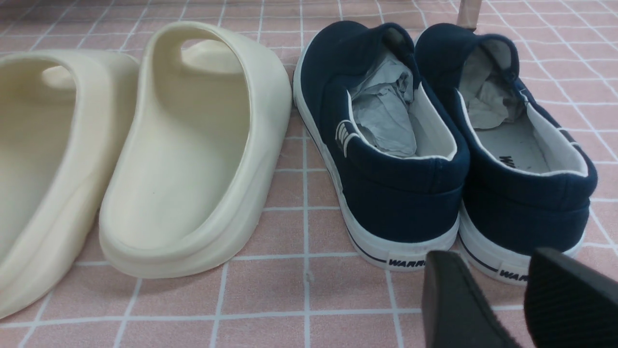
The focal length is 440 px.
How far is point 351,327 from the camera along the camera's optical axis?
239 millimetres

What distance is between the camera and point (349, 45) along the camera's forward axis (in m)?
0.310

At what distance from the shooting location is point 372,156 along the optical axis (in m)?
0.232

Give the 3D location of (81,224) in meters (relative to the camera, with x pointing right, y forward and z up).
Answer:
(-0.147, 0.274, -0.026)

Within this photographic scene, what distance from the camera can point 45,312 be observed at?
0.808 ft

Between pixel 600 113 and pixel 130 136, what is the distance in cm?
38.3

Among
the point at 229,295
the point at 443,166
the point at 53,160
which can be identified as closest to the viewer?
the point at 443,166

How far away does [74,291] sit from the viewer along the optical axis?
0.256 meters

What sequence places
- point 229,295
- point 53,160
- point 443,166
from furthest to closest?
point 53,160 > point 229,295 > point 443,166

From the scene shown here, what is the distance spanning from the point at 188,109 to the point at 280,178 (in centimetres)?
9.9

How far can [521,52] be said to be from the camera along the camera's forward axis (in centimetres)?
46.6

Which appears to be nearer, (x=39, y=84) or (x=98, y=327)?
(x=98, y=327)

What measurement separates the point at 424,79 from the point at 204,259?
190 millimetres

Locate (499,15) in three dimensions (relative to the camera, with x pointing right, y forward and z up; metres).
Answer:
(0.221, 0.536, 0.202)

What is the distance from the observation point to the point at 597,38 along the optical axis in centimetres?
49.0

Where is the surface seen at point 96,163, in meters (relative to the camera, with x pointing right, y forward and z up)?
(-0.147, 0.291, 0.012)

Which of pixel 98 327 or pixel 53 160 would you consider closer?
pixel 98 327

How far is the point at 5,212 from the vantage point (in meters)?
0.278

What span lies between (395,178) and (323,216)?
0.284 ft

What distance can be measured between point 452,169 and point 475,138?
4.4 cm

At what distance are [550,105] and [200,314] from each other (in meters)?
0.341

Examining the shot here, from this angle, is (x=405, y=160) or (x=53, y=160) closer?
(x=405, y=160)

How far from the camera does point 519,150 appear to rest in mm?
279
